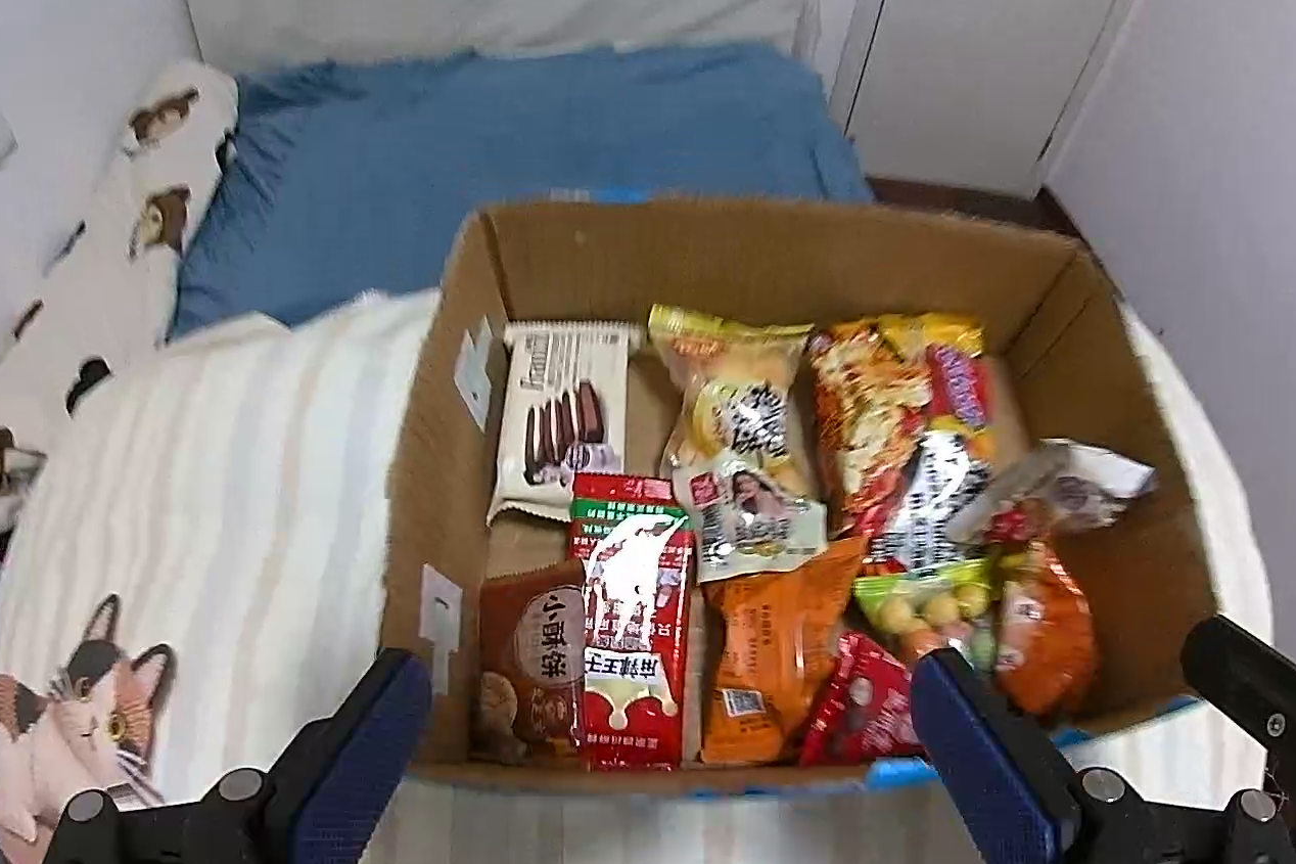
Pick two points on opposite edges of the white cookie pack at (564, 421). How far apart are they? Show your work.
Physical span ≈ 6.1 cm
Edge pixels: (503, 415), (625, 427)
Apparent span = √((625 - 503)² + (427 - 415)²) = 123 px
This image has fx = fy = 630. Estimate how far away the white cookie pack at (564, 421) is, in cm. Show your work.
Distance = focal length × physical span / apparent span = 630 × 6.1 / 123 = 31.2 cm
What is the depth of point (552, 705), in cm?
24.5
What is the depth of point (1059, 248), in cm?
28.2
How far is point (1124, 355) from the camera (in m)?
0.26
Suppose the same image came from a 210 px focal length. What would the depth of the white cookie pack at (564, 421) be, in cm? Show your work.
Distance = focal length × physical span / apparent span = 210 × 6.1 / 123 = 10.4 cm
